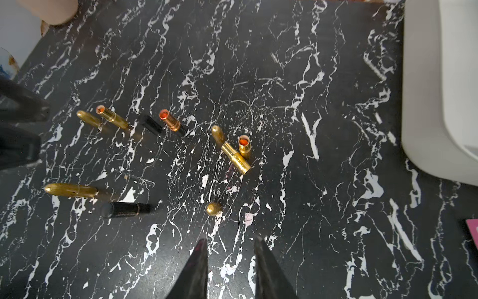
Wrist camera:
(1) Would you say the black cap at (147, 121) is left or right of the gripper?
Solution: left
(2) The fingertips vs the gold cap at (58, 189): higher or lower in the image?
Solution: lower
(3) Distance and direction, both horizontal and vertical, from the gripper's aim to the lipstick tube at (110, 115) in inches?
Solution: 8.7 inches to the left and 0.2 inches up
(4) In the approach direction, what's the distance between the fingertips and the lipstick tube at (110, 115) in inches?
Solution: 9.2 inches
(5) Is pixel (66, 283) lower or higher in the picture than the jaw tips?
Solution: lower
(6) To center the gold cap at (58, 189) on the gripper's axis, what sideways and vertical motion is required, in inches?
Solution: 10.3 inches to the left and 2.8 inches down
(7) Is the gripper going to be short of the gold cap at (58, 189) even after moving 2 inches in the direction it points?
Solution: yes
